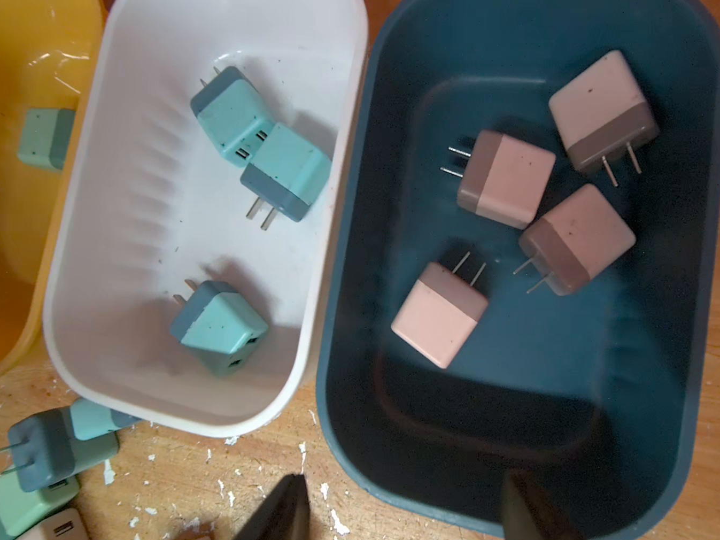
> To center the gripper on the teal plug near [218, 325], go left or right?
left
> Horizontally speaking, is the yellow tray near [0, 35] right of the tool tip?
no
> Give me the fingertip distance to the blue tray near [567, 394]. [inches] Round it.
6 inches
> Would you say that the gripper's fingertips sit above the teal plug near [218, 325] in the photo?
no
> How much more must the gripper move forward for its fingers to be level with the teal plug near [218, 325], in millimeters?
130 millimeters
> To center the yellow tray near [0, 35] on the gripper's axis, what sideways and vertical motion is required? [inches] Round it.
13 inches left and 5 inches up
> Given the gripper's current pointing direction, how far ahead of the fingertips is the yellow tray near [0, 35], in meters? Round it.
0.27 meters
